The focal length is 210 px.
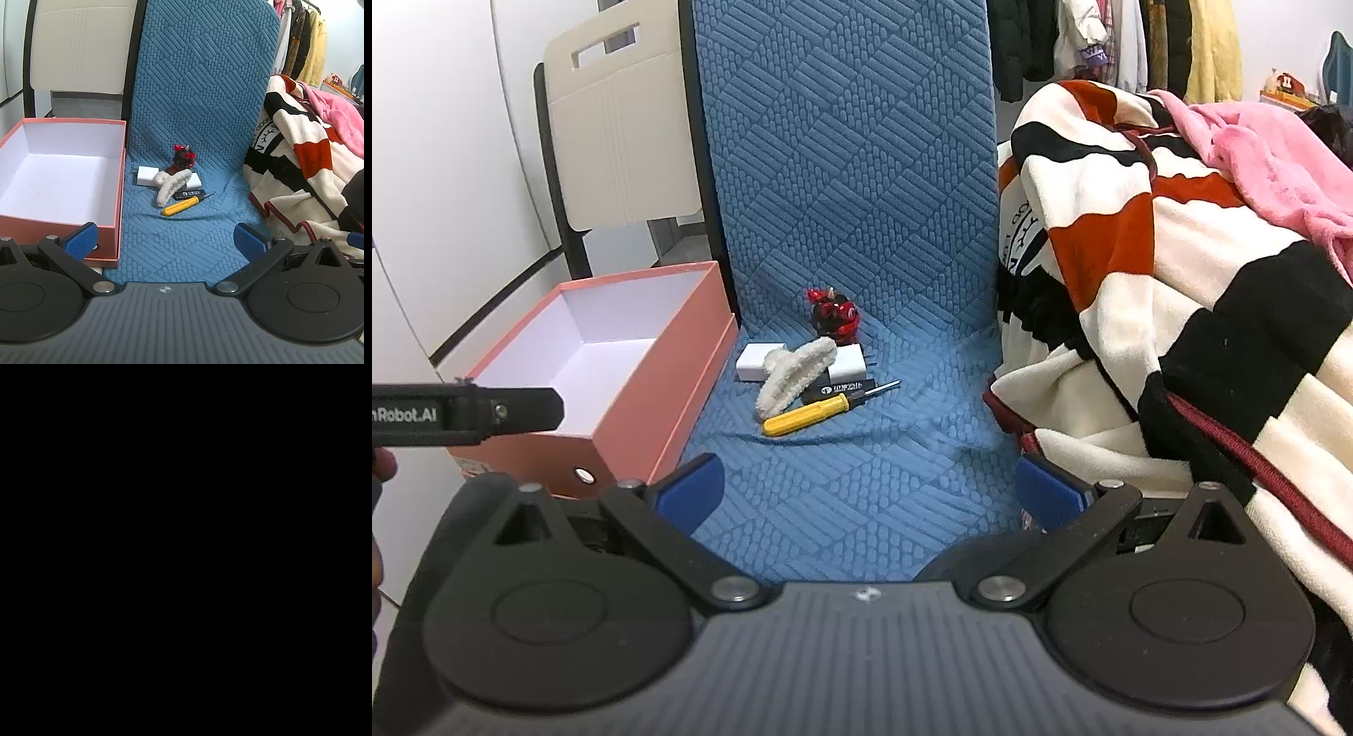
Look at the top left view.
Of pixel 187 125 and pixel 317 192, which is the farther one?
pixel 187 125

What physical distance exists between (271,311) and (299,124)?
54.1cm

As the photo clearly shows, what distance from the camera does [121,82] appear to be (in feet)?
1.548

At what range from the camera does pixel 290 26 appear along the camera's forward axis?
1122 millimetres

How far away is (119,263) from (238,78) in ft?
1.675

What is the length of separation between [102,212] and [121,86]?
1.021 feet

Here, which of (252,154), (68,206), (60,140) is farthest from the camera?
(252,154)

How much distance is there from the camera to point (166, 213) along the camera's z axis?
1.464ft

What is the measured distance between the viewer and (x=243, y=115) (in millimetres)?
552

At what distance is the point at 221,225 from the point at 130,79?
0.411 m

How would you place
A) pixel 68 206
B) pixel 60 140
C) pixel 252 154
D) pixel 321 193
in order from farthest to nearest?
pixel 252 154 → pixel 60 140 → pixel 68 206 → pixel 321 193

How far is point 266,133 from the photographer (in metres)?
0.582

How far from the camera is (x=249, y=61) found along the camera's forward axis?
466mm

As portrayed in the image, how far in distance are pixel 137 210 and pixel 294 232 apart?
13.60 inches

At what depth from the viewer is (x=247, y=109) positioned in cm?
54.0

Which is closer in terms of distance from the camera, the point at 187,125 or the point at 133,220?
the point at 133,220

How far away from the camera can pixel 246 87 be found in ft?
1.661

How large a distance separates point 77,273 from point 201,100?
20.71 inches

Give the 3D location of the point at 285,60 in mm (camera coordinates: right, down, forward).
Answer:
(857, -967, 1346)

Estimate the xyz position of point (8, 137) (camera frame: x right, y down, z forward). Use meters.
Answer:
(-0.424, -0.107, 0.380)

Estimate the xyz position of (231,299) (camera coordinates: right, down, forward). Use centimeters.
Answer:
(1.6, 3.5, 5.6)

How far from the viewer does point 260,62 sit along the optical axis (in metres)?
0.463
